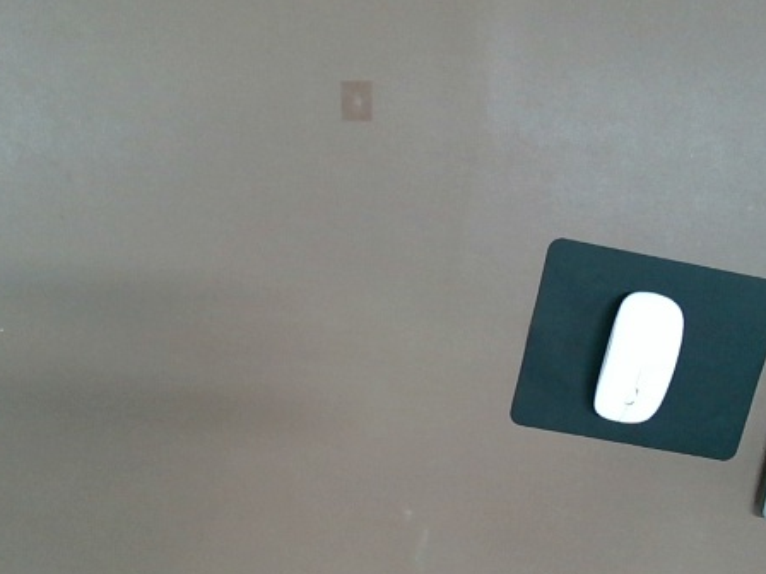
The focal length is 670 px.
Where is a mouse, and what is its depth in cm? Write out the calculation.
Location: (640, 359)
Edge pixels: (623, 422), (657, 295)
Span in the image = sqrt((657 - 623)^2 + (422 - 295)^2) = 131 px
Physical span: about 10.9 cm
Distance = focal length * physical span / span in the image = 670 * 10.9 / 131 = 55.7 cm
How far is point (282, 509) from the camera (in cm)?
58.4
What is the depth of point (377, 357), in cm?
55.9
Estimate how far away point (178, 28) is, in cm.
50.3
